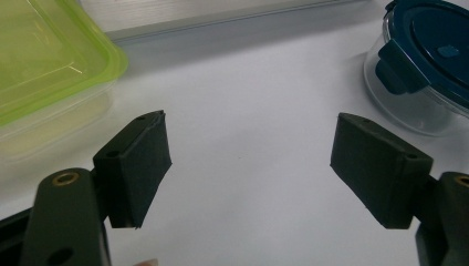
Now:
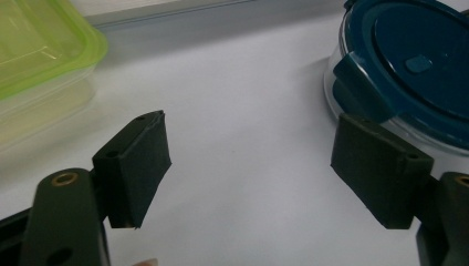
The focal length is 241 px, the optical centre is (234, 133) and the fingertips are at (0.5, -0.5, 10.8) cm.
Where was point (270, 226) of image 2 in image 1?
[271, 228]
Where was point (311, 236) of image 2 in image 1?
[311, 238]
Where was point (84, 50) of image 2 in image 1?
[107, 65]
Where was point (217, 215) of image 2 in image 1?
[218, 218]
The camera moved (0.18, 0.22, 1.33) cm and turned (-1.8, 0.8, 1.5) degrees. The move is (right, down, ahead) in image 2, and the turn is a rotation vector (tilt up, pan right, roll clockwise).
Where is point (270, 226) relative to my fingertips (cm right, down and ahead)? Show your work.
In image 1: (271, 228)
Lens distortion: small
Corrected for the turn = (271, 228) rotated by (1.8, -0.8, -1.5) degrees = (269, 218)
Shift in y = 218 - 226 = -8 px, too small to triangulate
Depth ≈ 16.2 cm
Right of the camera = (x - centre x) * depth / focal length = (270 - 234) * 16.2 / 241 = 2.4 cm
Down from the camera = (y - centre y) * depth / focal length = (226 - 133) * 16.2 / 241 = 6.3 cm
From the fingertips = (right, down, depth) - fingertips = (2.4, 6.3, 16.2) - (0.5, -0.5, 10.8) = (1.9, 6.8, 5.4) cm
Is that point where the fingertips would close? no
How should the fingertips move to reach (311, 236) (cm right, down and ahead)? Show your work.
In image 1: (311, 238)
Lens distortion: small
Corrected for the turn = (311, 238) rotated by (1.8, -0.8, -1.5) degrees = (309, 227)
Shift in y = 227 - 236 = -9 px, too small to triangulate
Depth ≈ 16.5 cm
Right of the camera = (x - centre x) * depth / focal length = (311 - 234) * 16.5 / 241 = 5.3 cm
Down from the camera = (y - centre y) * depth / focal length = (236 - 133) * 16.5 / 241 = 7.1 cm
From the fingertips = (right, down, depth) - fingertips = (5.3, 7.1, 16.5) - (0.5, -0.5, 10.8) = (4.8, 7.6, 5.7) cm
Is that point where the fingertips would close? no
